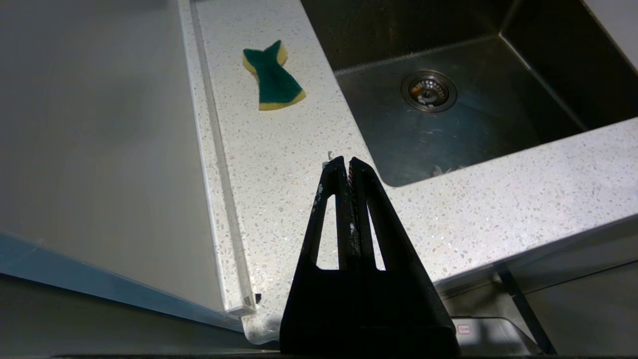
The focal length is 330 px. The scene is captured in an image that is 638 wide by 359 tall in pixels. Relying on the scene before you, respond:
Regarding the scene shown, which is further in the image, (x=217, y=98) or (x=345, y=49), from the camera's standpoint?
(x=345, y=49)

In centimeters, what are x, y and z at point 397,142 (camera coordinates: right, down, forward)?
(14.1, -7.7, 60.1)

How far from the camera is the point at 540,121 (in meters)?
0.612

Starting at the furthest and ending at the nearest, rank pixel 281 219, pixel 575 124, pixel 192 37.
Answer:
1. pixel 575 124
2. pixel 192 37
3. pixel 281 219

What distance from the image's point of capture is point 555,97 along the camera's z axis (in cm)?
63.2

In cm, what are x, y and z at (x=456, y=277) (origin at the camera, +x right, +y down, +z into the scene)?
(12.2, 8.5, 29.3)

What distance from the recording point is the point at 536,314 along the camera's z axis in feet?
3.058

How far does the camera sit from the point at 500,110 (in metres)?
0.629

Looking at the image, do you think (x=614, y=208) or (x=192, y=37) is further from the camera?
(x=192, y=37)

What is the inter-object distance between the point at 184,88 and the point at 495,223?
12.61 inches

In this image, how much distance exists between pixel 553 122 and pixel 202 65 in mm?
625

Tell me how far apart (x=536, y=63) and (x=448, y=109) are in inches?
8.60

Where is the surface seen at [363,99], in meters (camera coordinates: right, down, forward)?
(0.084, -0.172, 0.654)

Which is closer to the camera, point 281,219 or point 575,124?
point 281,219

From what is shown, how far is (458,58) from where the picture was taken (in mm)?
699

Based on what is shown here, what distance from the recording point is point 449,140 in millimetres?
602

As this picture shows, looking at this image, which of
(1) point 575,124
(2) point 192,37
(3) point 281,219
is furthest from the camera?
(1) point 575,124

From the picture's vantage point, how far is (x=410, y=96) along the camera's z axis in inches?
25.76

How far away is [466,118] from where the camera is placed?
624 millimetres

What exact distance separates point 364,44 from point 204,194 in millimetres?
515

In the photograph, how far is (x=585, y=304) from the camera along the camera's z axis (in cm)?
74.2

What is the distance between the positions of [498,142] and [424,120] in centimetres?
13.9

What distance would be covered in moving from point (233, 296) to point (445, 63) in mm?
660
